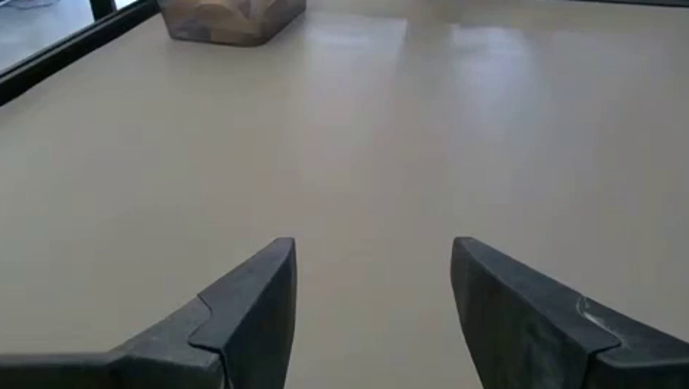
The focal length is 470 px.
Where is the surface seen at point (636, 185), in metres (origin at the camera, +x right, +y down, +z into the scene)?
(0.203, -0.006, 0.329)

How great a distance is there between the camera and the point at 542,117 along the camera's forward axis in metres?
0.404

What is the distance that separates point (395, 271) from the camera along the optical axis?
0.262 metres

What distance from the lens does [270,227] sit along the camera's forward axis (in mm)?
288

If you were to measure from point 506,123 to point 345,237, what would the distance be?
195 millimetres

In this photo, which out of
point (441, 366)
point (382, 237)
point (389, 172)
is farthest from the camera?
point (389, 172)

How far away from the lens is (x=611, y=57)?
509 millimetres

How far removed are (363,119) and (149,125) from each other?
17.9 cm

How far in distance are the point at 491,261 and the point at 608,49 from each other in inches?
21.31

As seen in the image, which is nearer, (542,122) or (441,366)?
(441,366)

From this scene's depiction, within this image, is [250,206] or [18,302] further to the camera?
[250,206]

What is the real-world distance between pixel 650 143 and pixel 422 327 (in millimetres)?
268

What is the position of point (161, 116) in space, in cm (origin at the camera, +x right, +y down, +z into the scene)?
(-15.7, -6.7, 39.4)

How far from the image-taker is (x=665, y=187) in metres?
0.328

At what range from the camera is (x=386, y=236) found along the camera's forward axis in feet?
0.933

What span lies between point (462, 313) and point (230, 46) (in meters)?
0.489

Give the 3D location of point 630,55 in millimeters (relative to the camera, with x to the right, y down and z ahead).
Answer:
(313, -152, 513)

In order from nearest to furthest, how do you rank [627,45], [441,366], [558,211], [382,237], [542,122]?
[441,366]
[382,237]
[558,211]
[542,122]
[627,45]

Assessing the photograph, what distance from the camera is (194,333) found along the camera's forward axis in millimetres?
63

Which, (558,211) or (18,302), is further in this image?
(558,211)

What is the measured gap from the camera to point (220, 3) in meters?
0.495

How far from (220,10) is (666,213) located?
17.65 inches

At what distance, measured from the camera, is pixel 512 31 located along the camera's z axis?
57.1cm
